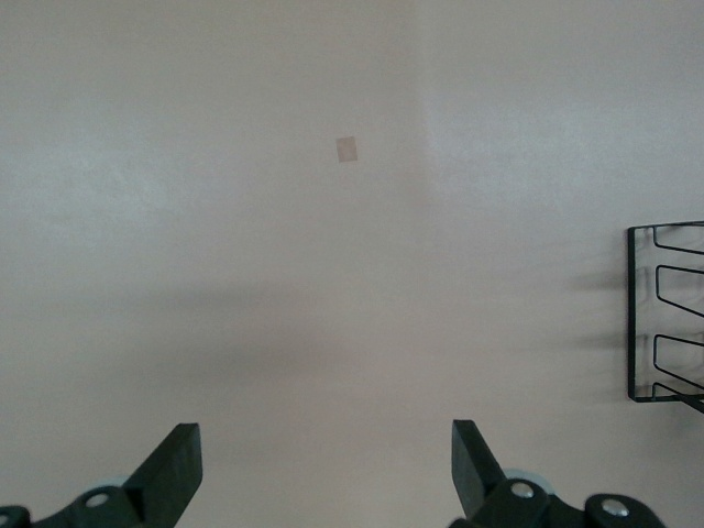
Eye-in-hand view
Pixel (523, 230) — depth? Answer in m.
0.53 m.
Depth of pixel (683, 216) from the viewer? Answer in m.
0.52 m.
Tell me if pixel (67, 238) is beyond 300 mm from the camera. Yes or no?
Yes.
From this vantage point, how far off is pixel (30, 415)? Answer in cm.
59 cm.
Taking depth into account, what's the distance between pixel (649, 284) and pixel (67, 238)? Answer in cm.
76 cm.
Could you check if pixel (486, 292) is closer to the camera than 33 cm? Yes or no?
No.
